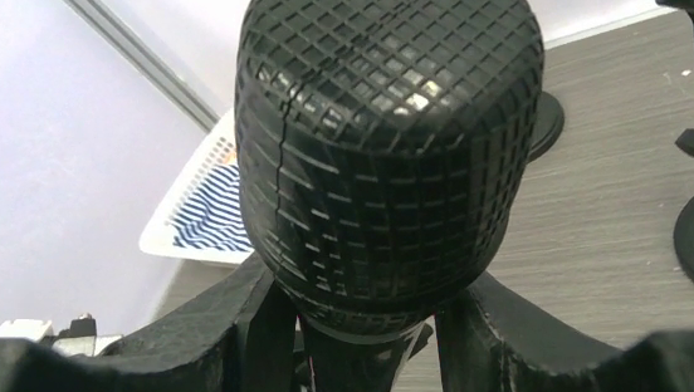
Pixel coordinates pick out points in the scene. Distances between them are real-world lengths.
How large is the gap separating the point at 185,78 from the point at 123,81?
102mm

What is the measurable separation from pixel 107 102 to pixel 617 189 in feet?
2.513

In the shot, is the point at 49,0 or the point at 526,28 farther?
the point at 49,0

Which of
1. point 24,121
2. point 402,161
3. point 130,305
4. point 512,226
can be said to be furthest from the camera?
point 130,305

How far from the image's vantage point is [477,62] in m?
0.070

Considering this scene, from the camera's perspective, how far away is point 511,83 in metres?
0.070

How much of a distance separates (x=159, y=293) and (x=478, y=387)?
0.833 m

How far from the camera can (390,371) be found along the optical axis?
0.121 metres

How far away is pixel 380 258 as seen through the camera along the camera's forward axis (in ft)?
0.264

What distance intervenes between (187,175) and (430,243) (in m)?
0.758

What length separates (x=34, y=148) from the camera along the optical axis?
795 mm

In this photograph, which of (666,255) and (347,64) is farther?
(666,255)

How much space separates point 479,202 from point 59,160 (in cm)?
86.6

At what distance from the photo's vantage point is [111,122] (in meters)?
0.892

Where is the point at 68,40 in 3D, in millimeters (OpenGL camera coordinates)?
(-425, 238, -849)

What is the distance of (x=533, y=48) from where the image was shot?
73 millimetres

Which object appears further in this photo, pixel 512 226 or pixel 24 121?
pixel 24 121

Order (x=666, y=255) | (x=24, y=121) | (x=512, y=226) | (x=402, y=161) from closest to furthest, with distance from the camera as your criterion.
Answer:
1. (x=402, y=161)
2. (x=666, y=255)
3. (x=512, y=226)
4. (x=24, y=121)

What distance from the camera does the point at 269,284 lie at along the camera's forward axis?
10.8 centimetres

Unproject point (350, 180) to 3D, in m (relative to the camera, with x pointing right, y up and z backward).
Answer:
(0.001, 0.002, -0.070)

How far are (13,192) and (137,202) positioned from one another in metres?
0.186

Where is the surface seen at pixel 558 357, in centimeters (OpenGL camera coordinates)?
(2.8, -2.1, -6.9)

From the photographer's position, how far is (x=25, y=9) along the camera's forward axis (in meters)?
0.805
